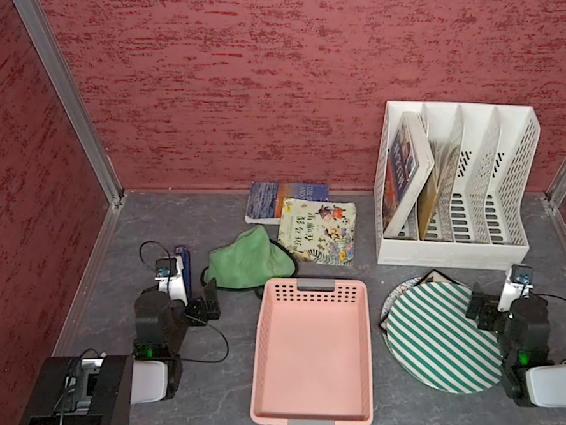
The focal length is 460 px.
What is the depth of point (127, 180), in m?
1.24
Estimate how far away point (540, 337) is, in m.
0.72
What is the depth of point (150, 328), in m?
0.71
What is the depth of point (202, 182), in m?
1.24
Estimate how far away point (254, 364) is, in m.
0.84
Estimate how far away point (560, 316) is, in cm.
101.2
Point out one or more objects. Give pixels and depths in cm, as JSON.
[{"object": "yellow cover comic book", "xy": [438, 188], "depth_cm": 92.2}, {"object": "white file organiser", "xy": [454, 185], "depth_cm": 105.2}, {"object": "white spined book", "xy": [411, 164], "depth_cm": 95.5}]
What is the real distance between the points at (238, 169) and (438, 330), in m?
0.65
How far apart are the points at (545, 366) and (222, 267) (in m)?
0.67
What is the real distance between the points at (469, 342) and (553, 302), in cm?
25.0
